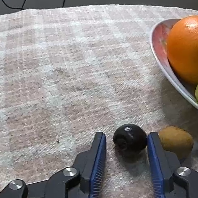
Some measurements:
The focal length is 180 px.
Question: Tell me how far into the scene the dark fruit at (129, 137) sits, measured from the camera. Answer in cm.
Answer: Close to 11.6 cm.

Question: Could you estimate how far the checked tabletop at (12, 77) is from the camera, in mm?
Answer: 157 mm.

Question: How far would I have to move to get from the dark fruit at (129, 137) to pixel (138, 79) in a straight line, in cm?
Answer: ~7.6 cm

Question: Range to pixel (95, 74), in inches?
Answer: Close to 6.8 in.

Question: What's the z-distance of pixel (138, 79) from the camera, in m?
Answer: Around 0.175 m.

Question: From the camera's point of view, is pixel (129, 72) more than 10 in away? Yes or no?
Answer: no

